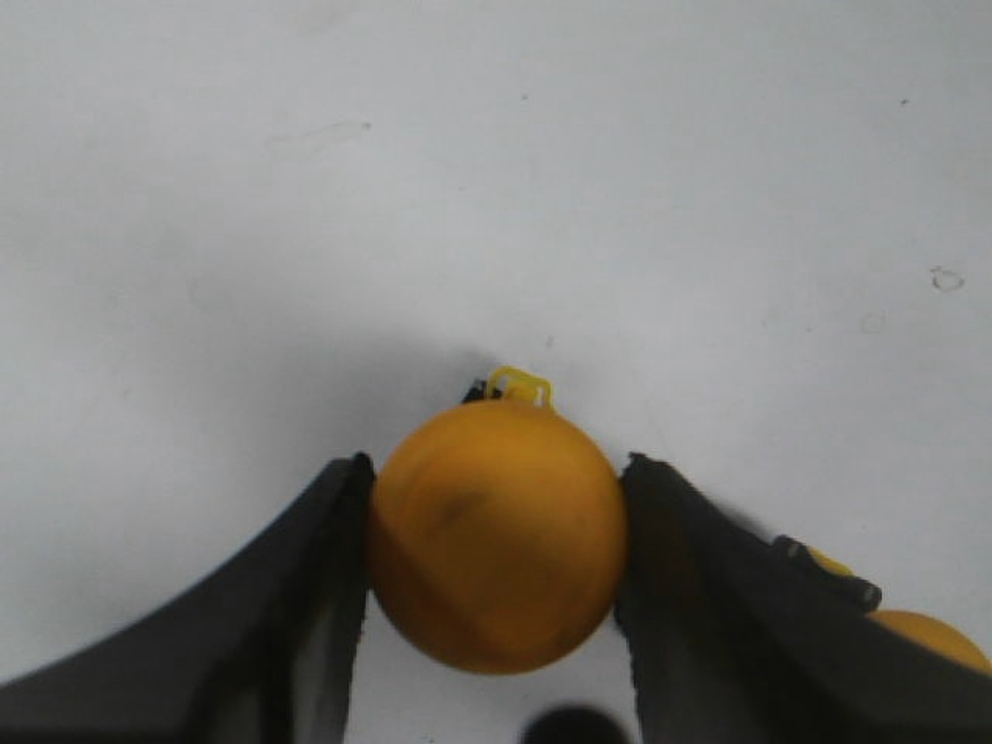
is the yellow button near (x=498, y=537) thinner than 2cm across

no

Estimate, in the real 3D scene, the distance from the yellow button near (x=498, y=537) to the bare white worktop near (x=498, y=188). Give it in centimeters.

10.2cm

